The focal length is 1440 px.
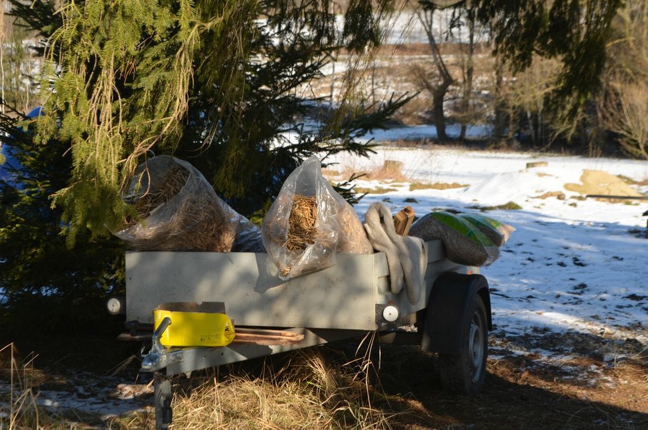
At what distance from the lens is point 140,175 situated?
827 cm

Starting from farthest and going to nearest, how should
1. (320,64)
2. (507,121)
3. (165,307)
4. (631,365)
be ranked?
1. (507,121)
2. (320,64)
3. (631,365)
4. (165,307)

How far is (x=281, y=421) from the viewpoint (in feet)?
26.1

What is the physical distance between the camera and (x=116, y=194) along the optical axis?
24.7 feet

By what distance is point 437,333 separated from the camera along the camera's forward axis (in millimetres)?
8773

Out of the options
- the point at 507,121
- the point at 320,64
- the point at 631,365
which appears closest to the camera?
the point at 631,365

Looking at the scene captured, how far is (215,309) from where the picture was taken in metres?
7.35

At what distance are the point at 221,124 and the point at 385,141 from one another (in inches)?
2348

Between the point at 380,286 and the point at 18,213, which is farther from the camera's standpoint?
the point at 18,213

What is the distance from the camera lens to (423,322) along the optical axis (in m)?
9.04

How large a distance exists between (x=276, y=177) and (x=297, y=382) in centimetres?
441

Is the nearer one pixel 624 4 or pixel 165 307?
pixel 165 307

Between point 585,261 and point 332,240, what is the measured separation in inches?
478

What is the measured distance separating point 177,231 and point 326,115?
5295 millimetres

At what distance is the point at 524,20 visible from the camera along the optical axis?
1223 centimetres

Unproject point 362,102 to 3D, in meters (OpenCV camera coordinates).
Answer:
(0.26, -0.77, 9.90)

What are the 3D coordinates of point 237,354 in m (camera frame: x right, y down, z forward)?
(-0.43, 0.69, 7.11)

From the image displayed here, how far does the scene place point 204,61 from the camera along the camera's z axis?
9266 millimetres

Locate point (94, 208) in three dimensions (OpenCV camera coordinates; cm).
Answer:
(-117, -4, 734)

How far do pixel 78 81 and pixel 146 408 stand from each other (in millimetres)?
2062

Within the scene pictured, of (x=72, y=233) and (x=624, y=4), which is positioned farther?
(x=624, y=4)

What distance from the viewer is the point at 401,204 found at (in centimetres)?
3003

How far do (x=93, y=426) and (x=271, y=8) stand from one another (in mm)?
7124
